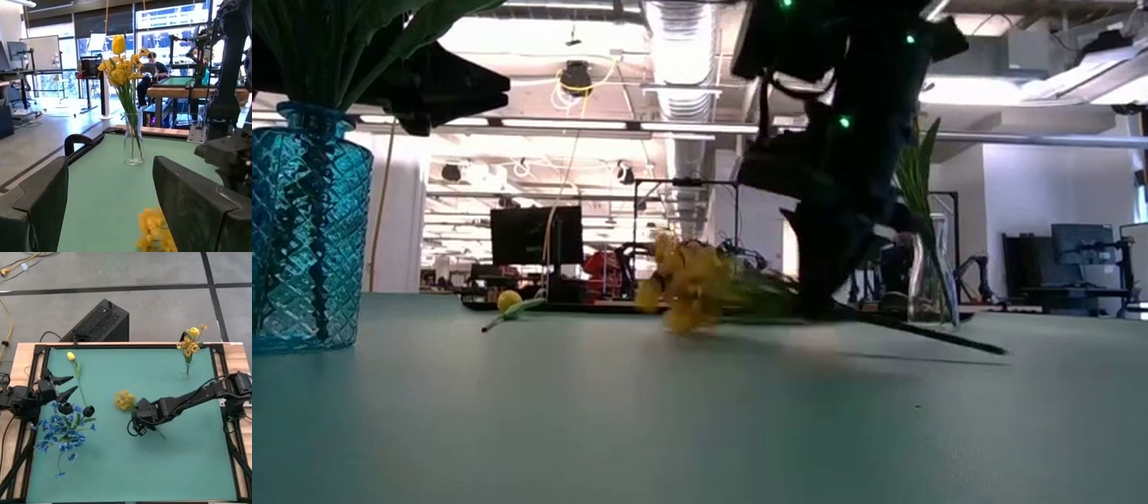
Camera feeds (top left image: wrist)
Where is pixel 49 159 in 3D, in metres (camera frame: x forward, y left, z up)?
(2.551, 0.892, -0.398)

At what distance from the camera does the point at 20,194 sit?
0.209 ft

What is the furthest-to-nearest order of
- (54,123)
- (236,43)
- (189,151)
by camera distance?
1. (54,123)
2. (189,151)
3. (236,43)

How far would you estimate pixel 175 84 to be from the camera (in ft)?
6.95

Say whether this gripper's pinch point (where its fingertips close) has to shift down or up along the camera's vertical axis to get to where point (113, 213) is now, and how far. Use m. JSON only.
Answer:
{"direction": "down", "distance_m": 0.145}

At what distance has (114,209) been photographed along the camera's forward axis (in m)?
0.44

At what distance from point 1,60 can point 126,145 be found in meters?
3.67

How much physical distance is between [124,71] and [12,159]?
250.0 centimetres

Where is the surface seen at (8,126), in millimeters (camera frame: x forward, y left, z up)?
(3342, 1865, -4)

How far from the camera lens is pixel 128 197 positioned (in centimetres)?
47.8

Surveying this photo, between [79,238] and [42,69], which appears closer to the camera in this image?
[79,238]

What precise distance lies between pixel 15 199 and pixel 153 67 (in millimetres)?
3748

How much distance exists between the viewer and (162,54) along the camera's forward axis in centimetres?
417.0

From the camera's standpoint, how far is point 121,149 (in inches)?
28.31

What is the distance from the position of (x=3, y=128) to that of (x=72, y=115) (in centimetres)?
139.4

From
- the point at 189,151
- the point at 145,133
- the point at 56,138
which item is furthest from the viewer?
the point at 56,138

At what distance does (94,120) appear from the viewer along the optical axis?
3979 millimetres

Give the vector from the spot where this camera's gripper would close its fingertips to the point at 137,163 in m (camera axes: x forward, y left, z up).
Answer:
(0.513, -0.036, -0.081)

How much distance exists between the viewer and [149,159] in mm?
648

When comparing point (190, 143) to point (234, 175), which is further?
point (190, 143)

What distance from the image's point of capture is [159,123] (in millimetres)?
2190

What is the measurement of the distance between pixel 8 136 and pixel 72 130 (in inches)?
40.62

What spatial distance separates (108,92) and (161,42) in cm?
139.7

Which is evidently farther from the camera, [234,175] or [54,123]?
[54,123]

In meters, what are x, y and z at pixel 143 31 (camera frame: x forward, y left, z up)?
(4.379, -0.303, 1.788)

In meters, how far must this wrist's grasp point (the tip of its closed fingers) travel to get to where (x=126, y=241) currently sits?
0.30

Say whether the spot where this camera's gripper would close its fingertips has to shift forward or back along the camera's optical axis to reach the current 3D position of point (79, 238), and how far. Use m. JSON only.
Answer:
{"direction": "forward", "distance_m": 0.253}
